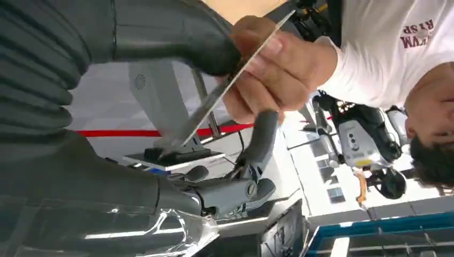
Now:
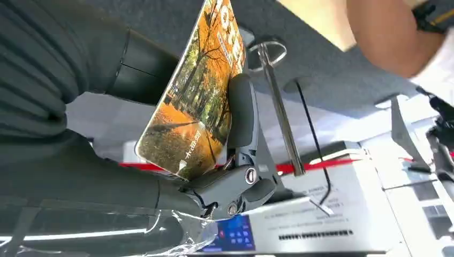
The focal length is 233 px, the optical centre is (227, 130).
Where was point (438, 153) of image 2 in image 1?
[318, 114]
